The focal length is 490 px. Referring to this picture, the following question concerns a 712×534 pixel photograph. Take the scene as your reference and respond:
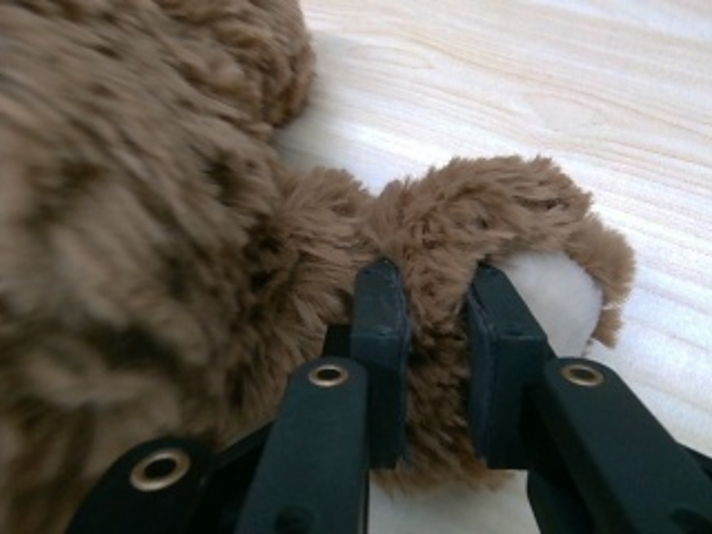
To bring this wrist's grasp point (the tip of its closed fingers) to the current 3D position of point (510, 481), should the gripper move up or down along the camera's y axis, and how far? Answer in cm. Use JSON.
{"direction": "down", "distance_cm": 4.7}

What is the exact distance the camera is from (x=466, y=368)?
9.1cm

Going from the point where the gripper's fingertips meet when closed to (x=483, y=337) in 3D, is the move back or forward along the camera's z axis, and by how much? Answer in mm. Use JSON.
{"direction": "back", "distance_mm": 32}

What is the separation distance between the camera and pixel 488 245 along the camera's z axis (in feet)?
0.343

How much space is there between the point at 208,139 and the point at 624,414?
98 mm

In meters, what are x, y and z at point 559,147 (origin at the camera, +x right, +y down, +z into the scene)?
(0.072, -0.042, 0.167)

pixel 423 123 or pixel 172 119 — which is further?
pixel 423 123

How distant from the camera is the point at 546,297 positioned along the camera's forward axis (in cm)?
10.6

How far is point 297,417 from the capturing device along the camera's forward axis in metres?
0.064

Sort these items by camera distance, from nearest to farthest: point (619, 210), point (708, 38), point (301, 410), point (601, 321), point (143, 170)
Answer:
point (301, 410) → point (143, 170) → point (601, 321) → point (619, 210) → point (708, 38)

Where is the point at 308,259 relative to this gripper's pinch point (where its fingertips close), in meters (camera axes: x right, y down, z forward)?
(-0.028, -0.008, 0.015)

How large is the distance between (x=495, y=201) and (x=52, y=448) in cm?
9.4

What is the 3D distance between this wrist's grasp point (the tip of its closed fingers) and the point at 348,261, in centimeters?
2.2

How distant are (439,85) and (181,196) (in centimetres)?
12.7

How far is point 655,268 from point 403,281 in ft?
0.308

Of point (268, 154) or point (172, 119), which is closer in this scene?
point (172, 119)

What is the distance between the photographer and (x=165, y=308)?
89 millimetres

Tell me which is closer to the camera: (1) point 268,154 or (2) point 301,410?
(2) point 301,410

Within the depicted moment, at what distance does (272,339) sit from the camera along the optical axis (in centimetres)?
12.2

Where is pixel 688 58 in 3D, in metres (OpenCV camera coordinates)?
(0.125, -0.078, 0.173)

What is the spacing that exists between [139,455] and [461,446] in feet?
0.194

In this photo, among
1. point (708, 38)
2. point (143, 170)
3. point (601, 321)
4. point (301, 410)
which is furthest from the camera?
point (708, 38)

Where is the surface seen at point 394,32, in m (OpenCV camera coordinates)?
(0.017, -0.099, 0.203)

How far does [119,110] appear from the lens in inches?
3.64

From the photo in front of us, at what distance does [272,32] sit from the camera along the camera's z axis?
0.165 metres

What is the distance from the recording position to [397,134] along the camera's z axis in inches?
7.13
